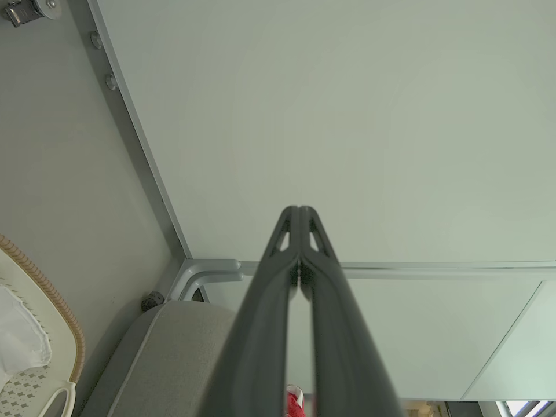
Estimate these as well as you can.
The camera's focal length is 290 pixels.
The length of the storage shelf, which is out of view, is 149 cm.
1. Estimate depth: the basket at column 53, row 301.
approx. 15.5 in
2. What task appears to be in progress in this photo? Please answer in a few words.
Unclear; the gripper holds nothing visible.
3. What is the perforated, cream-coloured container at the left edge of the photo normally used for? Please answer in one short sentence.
It is normally used for holding or carrying items.
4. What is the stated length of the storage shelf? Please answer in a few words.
149 cm
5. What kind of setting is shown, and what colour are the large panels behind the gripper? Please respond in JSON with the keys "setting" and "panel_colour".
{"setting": "indoors", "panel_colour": "white"}
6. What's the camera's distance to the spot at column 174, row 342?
approx. 25.1 in
